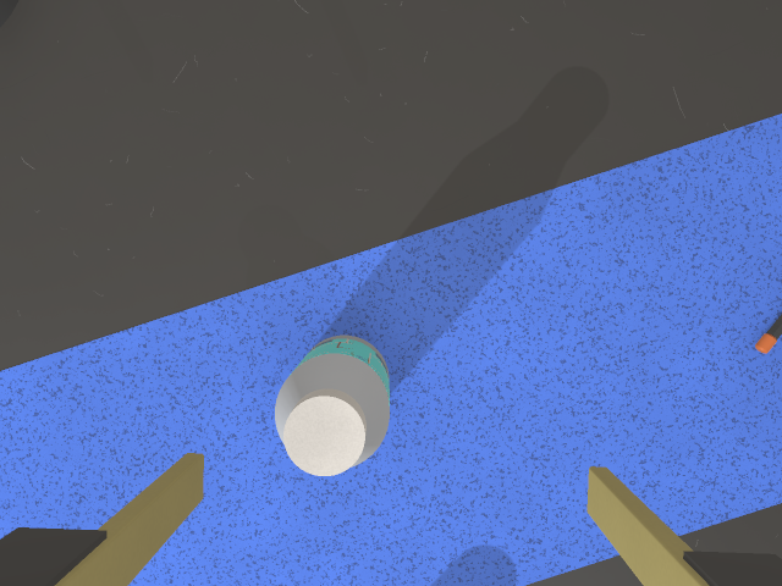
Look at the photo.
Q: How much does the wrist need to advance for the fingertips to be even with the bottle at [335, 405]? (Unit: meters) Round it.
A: 0.08 m
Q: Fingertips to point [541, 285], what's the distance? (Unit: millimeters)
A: 211 mm
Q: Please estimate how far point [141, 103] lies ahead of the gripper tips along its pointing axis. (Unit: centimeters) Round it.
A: 19 cm
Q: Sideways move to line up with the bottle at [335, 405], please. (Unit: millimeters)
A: 23 mm to the left
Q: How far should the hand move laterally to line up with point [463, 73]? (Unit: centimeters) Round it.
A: 3 cm to the right
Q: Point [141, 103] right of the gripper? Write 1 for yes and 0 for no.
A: 0
